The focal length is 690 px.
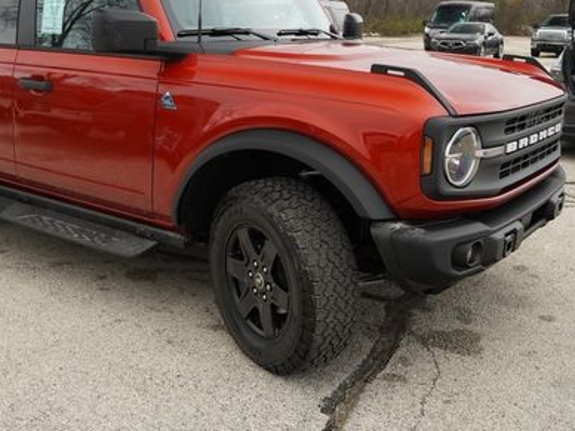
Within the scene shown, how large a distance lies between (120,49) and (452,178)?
4.80 ft

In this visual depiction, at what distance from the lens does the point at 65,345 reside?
3183 millimetres

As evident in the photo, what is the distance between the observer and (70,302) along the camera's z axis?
3655 millimetres

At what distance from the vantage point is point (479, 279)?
412cm

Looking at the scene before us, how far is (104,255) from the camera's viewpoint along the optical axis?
4393mm

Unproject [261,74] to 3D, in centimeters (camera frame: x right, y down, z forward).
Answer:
(-11, -59, 289)

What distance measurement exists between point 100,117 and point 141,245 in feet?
2.20

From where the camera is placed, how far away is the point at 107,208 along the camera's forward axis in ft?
11.8

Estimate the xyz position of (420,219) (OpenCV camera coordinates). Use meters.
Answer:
(0.51, 0.02, 2.72)

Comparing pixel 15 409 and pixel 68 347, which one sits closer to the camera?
pixel 15 409

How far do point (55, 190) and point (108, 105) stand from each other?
0.77 meters

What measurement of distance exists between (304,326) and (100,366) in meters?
0.94

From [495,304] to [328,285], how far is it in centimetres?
144

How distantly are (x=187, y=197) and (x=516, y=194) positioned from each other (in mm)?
1461

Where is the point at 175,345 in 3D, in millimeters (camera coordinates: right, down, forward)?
(-526, 611, 3232)

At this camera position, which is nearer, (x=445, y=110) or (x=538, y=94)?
(x=445, y=110)

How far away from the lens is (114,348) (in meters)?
3.17

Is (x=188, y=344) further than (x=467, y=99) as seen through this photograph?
Yes

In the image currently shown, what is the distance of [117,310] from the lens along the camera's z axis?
3588 mm

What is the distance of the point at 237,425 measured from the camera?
263 centimetres

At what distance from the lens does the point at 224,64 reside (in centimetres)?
300
